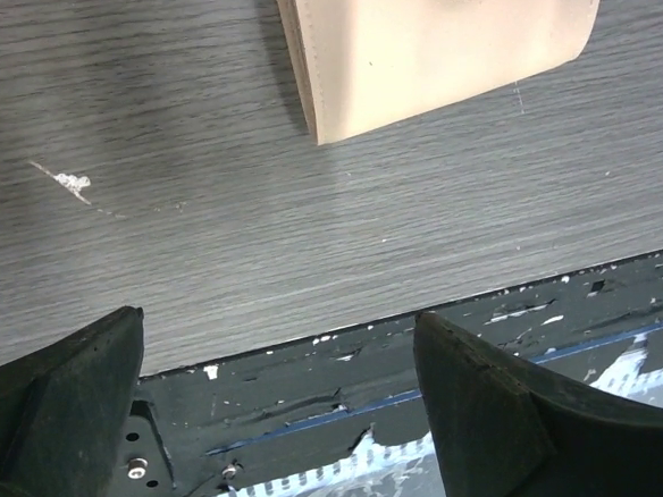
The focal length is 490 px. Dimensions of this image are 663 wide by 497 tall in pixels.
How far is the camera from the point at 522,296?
27.6 cm

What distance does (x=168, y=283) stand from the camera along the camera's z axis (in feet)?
0.650

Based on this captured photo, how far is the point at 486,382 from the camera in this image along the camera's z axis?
3.87 inches

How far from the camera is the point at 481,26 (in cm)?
16.5

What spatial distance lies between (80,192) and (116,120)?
0.098 feet

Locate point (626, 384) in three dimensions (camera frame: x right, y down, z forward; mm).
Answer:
(204, 95, 358)

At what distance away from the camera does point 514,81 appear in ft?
0.614

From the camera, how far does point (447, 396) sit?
4.72 inches

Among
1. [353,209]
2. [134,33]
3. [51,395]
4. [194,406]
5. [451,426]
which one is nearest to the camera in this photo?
[51,395]

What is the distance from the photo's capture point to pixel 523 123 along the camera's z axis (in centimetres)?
21.5

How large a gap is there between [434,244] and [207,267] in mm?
106

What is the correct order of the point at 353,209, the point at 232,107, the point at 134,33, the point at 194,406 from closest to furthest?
the point at 134,33
the point at 232,107
the point at 353,209
the point at 194,406

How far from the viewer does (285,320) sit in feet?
0.753

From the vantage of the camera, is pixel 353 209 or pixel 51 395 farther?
pixel 353 209

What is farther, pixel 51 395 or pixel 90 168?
pixel 90 168

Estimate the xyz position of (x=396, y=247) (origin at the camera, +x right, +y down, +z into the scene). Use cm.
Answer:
(2.9, 0.0, 22.9)

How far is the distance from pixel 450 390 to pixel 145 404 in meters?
0.166

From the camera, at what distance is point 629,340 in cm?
32.9

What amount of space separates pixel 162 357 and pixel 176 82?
0.123m

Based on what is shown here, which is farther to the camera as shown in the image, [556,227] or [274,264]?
[556,227]

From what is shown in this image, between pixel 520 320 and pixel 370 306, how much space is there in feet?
0.322

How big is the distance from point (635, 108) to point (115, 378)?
240 mm

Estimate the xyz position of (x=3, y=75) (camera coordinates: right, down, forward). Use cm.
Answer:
(-10.0, -5.3, 14.1)
